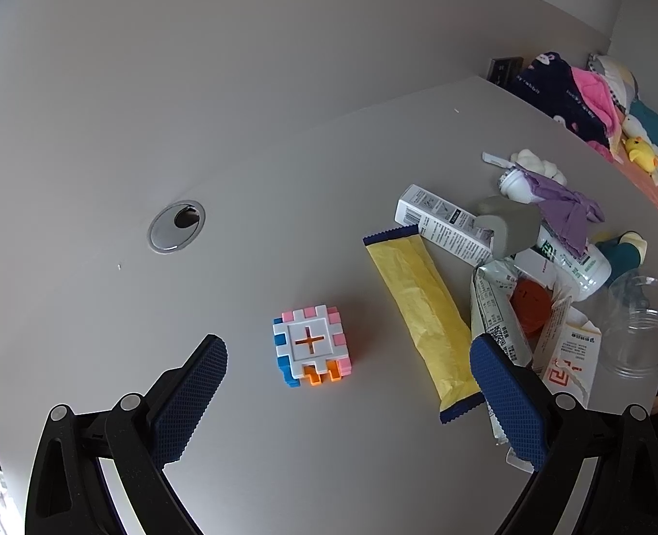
1. The point at [424, 444] or the point at [485, 36]: which one is nearer the camera?
the point at [424, 444]
2. In this picture, how far from the camera is the point at [560, 250]?
197mm
3. In three-dimensional space, how far apart are the point at [173, 237] and the point at [560, 250]?
345mm
4. Compute the depth of the point at [182, 409] in camera coordinates.
73mm
5. So how far away from us is the point at [489, 21] in this picture?
344mm
6. what is distance between the point at [489, 21] and the point at [485, 36]
35mm
7. Distance from camera to the point at [173, 237] minus distance to the point at [182, 391]: what is it?
179mm
